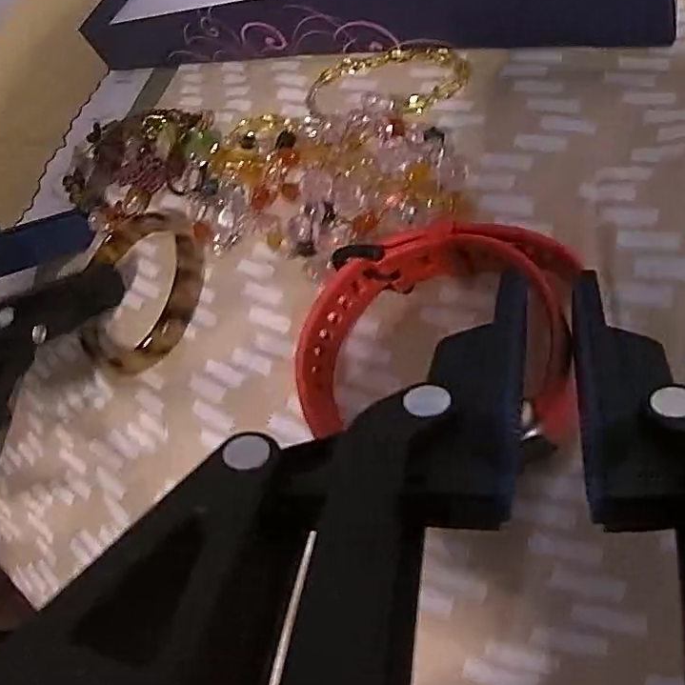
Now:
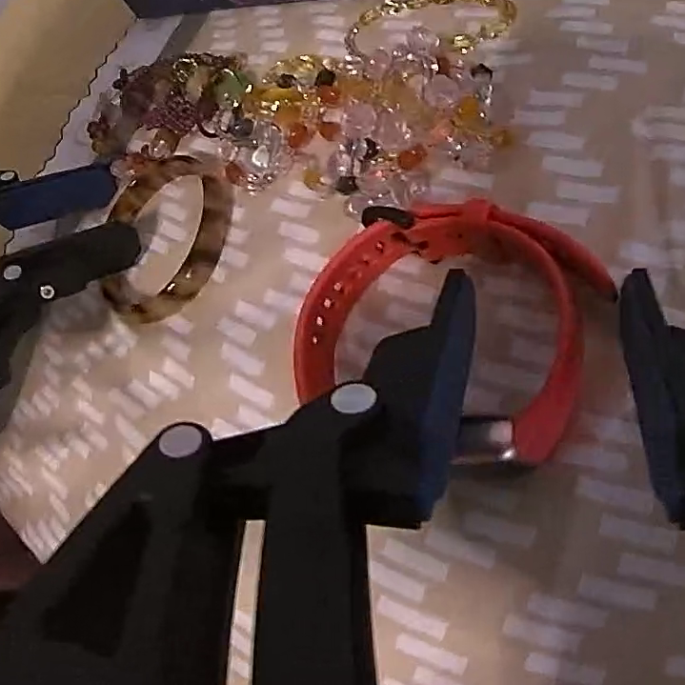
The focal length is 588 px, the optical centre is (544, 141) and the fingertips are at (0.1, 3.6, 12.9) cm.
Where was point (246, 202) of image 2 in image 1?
[213, 262]
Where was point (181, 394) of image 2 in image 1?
[156, 447]
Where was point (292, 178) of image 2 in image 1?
[256, 240]
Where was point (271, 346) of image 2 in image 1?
[240, 402]
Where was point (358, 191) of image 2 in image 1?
[316, 256]
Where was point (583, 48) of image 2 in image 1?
[534, 108]
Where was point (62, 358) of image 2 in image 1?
[44, 407]
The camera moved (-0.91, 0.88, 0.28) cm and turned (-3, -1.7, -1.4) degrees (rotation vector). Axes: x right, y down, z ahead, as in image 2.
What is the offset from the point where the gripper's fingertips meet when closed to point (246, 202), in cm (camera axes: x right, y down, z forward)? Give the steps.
Same point in image 1: (213, 262)
Lens distortion: too large to triangulate
Estimated depth ≈ 17.2 cm
Right of the camera ≈ -9.7 cm
Down from the camera ≈ 2.0 cm
Offset = (right, down, depth) − fingertips = (-9.7, 2.0, 17.2) − (0.1, 3.6, 12.9) = (-9.8, -1.6, 4.3) cm
Is that point where the fingertips would close? no
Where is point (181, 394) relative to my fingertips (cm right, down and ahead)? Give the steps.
Same point in image 1: (156, 447)
Lens distortion: too large to triangulate
Estimated depth ≈ 13.6 cm
Right of the camera ≈ -10.6 cm
Down from the camera ≈ 7.4 cm
Offset = (right, down, depth) − fingertips = (-10.6, 7.4, 13.6) − (0.1, 3.6, 12.9) = (-10.7, 3.8, 0.7) cm
Is that point where the fingertips would close? no
